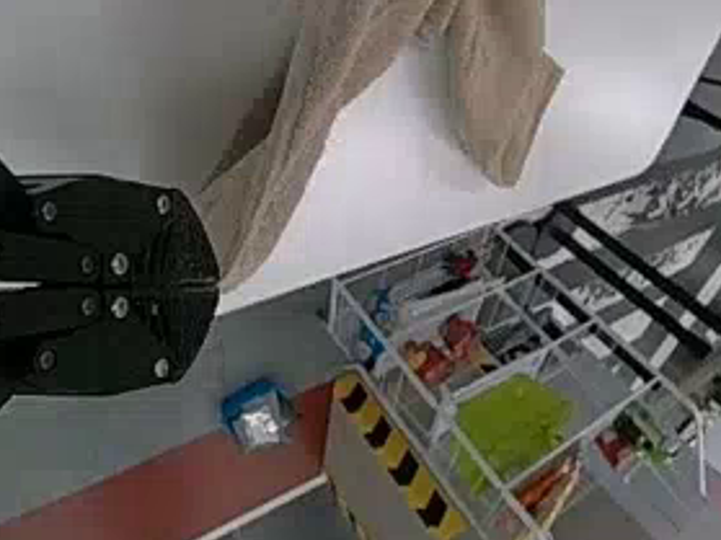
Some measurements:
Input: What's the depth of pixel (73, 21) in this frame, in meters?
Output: 0.365 m
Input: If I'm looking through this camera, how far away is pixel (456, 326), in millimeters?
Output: 1770 mm
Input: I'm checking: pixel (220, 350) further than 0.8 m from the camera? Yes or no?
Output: yes
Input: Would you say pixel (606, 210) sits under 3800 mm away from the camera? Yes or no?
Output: yes
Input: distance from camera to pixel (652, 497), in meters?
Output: 2.053 m
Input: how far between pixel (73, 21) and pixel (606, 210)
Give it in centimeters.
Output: 291.7 cm
